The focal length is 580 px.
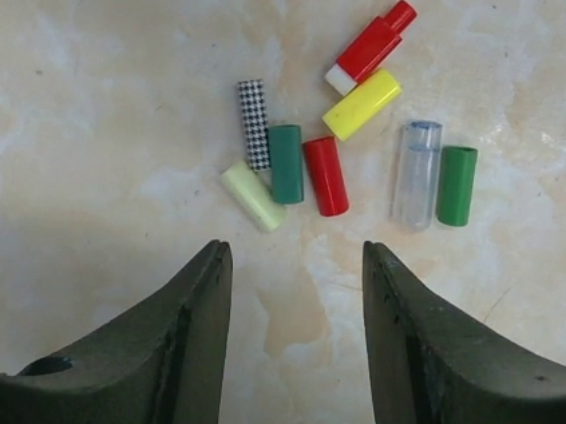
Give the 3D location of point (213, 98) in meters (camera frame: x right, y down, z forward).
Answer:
(-0.028, -0.046, 0.231)

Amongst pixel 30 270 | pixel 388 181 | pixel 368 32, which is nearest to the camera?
pixel 368 32

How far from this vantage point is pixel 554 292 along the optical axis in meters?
0.237

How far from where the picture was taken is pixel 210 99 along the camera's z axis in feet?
0.757

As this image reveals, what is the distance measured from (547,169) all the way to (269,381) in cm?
14.7

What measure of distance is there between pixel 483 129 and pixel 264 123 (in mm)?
86

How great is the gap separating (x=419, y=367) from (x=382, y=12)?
0.170 metres

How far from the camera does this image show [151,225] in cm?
24.5

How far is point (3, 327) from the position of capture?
261 mm

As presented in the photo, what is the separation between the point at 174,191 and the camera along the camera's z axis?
241 mm

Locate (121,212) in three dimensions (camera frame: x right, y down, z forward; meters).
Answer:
(-0.068, 0.000, 0.245)

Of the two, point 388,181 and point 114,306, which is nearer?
point 388,181

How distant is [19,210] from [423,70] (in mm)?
178

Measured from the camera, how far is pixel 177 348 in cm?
8.4

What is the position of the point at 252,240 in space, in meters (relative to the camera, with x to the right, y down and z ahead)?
(-0.013, 0.011, 0.243)

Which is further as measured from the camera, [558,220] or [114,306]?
[114,306]

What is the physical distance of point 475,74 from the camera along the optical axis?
220mm

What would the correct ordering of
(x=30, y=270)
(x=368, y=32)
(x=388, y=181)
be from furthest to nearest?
(x=30, y=270)
(x=388, y=181)
(x=368, y=32)

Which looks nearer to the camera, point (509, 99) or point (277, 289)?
point (509, 99)

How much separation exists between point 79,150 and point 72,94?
0.076ft

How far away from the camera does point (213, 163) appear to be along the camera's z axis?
23.7 centimetres

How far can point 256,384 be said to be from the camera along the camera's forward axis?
0.845 ft

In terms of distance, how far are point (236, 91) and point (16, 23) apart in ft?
0.304
